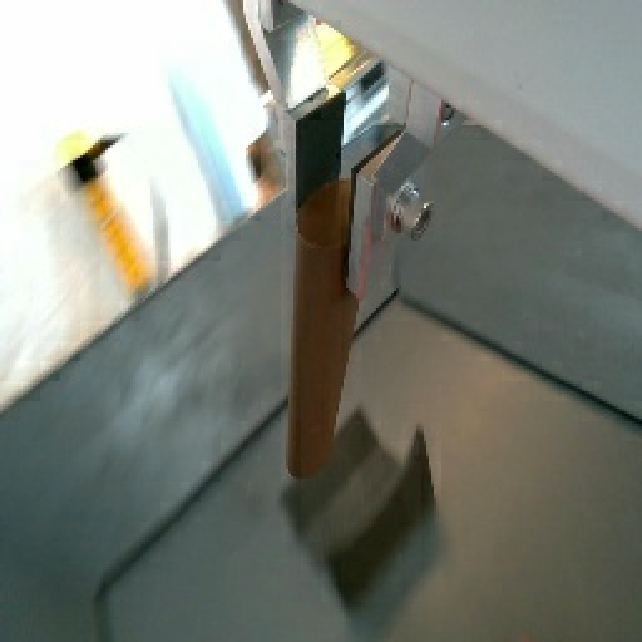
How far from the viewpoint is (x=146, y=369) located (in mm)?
523

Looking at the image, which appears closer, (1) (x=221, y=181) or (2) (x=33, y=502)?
(2) (x=33, y=502)

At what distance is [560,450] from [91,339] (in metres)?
0.562

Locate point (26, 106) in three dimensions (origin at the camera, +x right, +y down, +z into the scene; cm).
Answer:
(-36.6, -20.8, 49.6)

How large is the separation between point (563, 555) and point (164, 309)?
0.500 metres

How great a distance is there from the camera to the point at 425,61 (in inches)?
3.00

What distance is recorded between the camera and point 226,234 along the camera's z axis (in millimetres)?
599

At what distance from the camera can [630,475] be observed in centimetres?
34.4

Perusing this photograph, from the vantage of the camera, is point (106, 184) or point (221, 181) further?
point (221, 181)

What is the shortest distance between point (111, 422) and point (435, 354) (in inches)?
16.65

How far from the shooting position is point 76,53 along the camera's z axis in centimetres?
51.4

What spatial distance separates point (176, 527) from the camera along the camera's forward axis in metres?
0.482

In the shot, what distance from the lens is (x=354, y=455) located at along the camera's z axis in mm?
439

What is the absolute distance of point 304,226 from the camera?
141mm

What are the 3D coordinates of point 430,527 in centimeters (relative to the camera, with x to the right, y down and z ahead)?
(11.2, 14.7, 37.6)

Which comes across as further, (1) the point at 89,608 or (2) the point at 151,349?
(2) the point at 151,349

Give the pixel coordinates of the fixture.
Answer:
(367, 510)

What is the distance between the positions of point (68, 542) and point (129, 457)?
0.308 ft
